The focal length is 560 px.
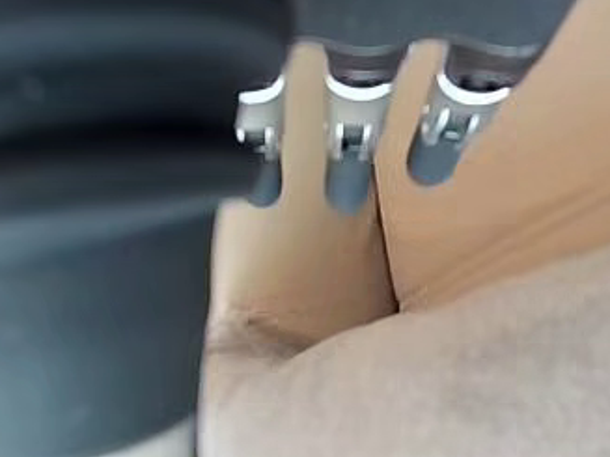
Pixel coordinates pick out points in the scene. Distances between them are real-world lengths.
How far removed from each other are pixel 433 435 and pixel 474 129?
92 millimetres

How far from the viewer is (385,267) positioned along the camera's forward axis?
1.486 feet

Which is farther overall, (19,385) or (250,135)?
(250,135)

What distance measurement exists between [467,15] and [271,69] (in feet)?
0.089

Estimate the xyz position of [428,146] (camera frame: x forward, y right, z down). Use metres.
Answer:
(0.185, 0.038, -0.024)

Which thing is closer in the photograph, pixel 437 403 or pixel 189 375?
pixel 189 375

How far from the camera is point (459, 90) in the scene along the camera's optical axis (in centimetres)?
13.3

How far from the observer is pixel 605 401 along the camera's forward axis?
0.140m

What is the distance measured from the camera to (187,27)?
63 mm

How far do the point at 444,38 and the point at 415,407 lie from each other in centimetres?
12.7

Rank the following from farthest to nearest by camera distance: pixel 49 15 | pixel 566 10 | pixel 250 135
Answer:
1. pixel 250 135
2. pixel 566 10
3. pixel 49 15

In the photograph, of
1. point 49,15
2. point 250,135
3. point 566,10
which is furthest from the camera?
point 250,135

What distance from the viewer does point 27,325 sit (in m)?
0.065

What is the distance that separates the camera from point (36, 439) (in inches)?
3.10

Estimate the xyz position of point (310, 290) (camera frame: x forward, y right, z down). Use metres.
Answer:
(0.438, 0.005, 0.048)

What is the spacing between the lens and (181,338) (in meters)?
0.074

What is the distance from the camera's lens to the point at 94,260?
0.064 m

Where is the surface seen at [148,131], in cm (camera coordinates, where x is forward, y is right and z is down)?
(6.3, -1.7, -1.0)

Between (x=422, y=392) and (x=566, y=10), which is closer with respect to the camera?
(x=566, y=10)

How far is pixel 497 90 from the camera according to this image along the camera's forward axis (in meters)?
0.130

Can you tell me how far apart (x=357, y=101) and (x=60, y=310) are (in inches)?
5.02
